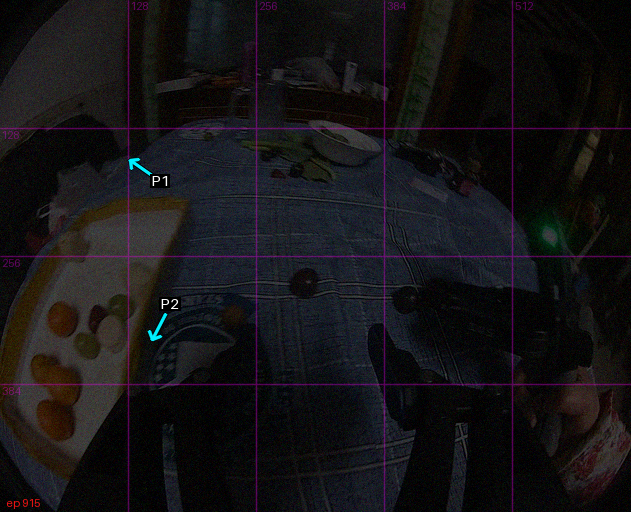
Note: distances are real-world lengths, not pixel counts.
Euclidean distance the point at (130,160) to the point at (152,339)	987 millimetres
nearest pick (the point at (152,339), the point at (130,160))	the point at (152,339)
